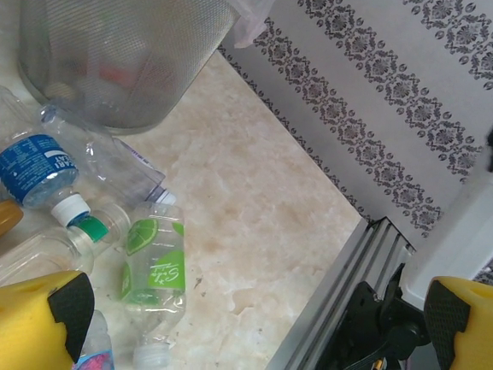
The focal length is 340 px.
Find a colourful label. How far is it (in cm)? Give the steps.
Pixel: (36, 156)
Endpoints: (17, 143), (41, 181)
Size in pixels = √((41 − 17)² + (181 − 143)²) = 45 px
Actual size ≈ 4.3 cm
Depth = focal length × actual size ÷ size in pixels = 340 × 4.3 ÷ 45 = 32.5 cm
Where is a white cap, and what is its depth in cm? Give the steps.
Pixel: (70, 208)
Endpoints: (63, 199), (75, 219)
Size in pixels = √((75 − 63)² + (219 − 199)²) = 23 px
Actual size ≈ 2.3 cm
Depth = focal length × actual size ÷ size in pixels = 340 × 2.3 ÷ 23 = 34.0 cm
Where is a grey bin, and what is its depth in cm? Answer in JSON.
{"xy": [116, 43], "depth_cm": 34.0}
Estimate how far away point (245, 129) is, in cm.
63.6
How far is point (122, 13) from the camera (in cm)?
31.4
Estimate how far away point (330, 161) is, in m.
0.77
